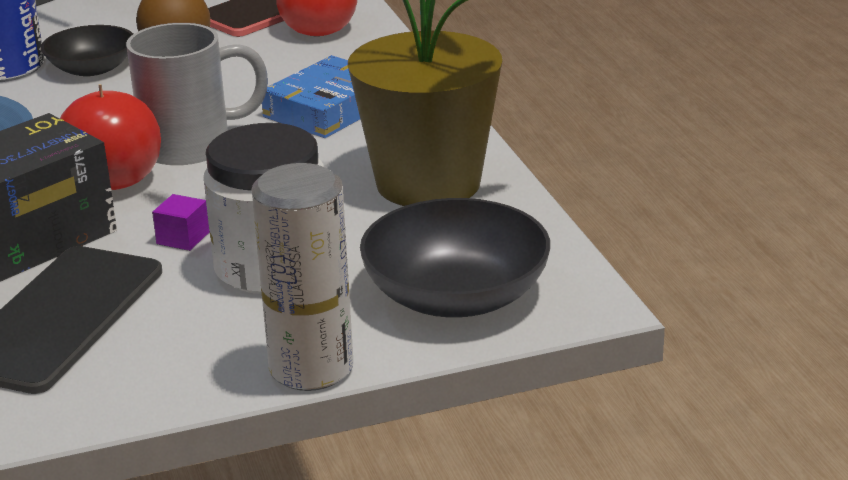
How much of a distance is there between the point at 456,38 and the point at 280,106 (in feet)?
0.602

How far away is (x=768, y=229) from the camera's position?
8.164 feet

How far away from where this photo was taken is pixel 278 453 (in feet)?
6.602

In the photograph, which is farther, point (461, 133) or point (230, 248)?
point (461, 133)

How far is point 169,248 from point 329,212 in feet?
0.819

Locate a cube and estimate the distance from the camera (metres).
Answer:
(181,222), 1.070 metres

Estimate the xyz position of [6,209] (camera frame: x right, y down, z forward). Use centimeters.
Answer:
(-28.5, -2.1, 103.4)

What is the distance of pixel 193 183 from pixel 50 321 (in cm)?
21.5

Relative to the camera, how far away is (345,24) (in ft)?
4.617

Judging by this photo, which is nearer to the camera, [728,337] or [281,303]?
[281,303]

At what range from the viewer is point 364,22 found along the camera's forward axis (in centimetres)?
144.7

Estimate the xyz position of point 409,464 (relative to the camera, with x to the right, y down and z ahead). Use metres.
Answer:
(-0.019, 0.294, 1.984)

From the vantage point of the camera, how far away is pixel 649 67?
10.058ft

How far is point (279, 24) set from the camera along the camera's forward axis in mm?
1448

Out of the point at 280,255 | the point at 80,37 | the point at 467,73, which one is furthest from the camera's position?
the point at 80,37

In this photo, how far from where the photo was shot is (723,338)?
2217 mm

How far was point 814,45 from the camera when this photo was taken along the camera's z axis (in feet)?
10.299

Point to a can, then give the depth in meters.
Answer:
(304,275), 0.884 meters

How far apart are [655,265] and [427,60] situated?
1.356m
